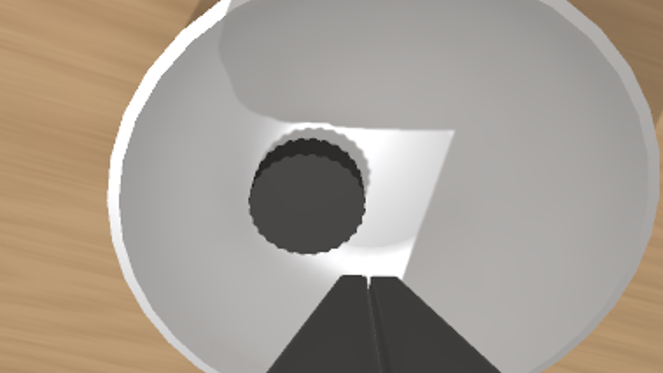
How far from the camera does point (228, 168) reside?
0.16 m

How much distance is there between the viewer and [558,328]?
6.39 inches

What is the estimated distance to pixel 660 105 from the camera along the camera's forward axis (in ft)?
0.53

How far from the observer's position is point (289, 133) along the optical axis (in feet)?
0.53

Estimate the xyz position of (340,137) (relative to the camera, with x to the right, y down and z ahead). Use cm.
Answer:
(0.3, -1.7, 16.2)

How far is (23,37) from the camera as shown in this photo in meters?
0.15

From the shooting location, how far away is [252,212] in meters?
0.16

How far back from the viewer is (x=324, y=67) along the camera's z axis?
0.15 meters

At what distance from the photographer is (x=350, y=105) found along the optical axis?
0.513 feet

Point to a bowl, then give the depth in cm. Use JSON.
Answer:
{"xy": [436, 135], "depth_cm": 16.2}

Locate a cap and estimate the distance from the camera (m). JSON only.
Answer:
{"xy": [307, 197], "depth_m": 0.158}
